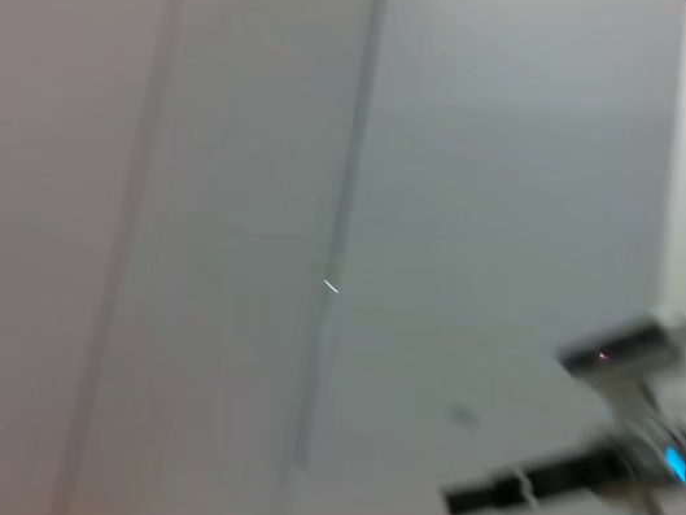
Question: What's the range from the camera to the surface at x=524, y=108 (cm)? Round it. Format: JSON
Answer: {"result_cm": 99}

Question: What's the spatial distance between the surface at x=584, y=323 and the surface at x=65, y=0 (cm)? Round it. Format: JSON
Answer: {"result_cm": 63}

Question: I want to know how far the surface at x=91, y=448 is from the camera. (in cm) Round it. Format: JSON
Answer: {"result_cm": 66}

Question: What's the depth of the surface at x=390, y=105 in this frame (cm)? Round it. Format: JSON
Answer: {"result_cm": 105}

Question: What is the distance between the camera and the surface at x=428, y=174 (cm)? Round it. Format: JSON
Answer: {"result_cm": 101}

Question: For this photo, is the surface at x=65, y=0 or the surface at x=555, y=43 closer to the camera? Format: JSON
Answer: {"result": "surface at x=65, y=0"}

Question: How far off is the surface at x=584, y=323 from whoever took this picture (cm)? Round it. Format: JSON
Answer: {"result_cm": 90}

